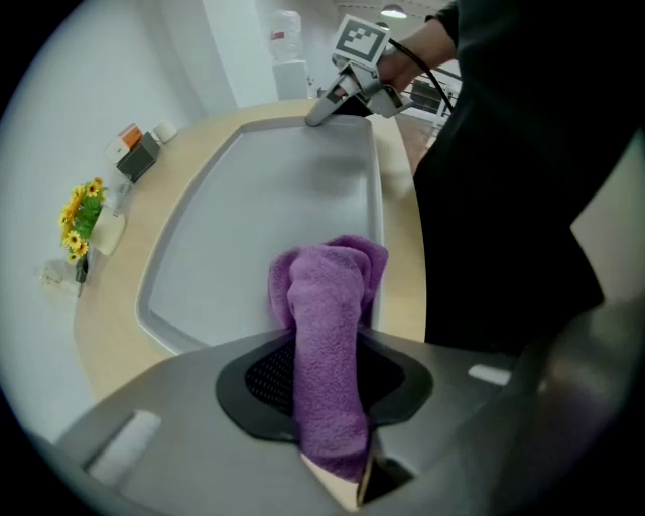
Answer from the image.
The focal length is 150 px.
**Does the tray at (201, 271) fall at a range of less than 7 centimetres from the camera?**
No

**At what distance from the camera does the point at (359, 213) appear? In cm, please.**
15.6 centimetres

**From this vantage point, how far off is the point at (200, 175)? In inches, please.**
7.3 inches

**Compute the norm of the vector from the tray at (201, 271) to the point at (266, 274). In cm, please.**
8.0 centimetres

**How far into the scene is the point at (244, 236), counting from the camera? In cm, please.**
15.1 centimetres

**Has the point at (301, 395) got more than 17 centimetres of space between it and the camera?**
No

